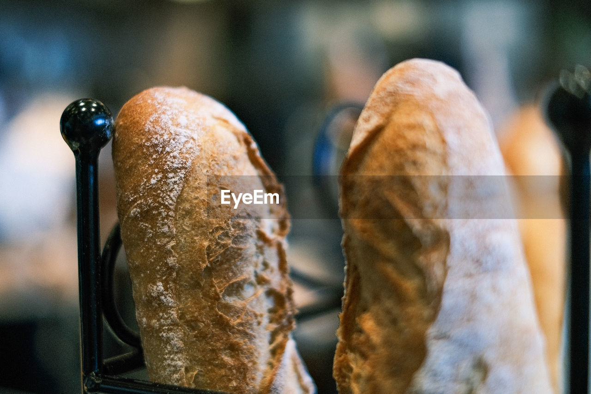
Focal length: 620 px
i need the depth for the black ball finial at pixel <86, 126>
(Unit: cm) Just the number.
25.1
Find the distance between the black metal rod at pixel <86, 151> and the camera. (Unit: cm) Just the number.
25.5
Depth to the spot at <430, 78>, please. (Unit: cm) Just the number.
22.0
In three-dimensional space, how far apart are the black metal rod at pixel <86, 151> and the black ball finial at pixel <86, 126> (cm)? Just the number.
1.1
